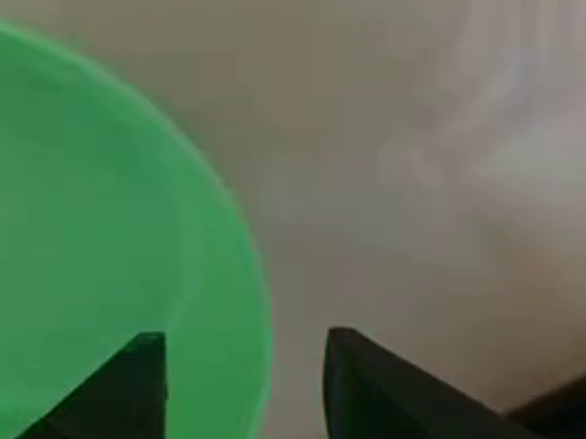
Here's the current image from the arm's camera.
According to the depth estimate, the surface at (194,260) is 7in from the camera.
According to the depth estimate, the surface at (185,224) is 7in from the camera.
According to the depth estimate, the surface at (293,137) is 7in from the camera.
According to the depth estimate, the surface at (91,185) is 7in from the camera.
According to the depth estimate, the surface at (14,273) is 7in from the camera.
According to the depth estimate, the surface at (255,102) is 7in from the camera.
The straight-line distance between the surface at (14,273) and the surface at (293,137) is 3in.
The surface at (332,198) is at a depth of 7in.
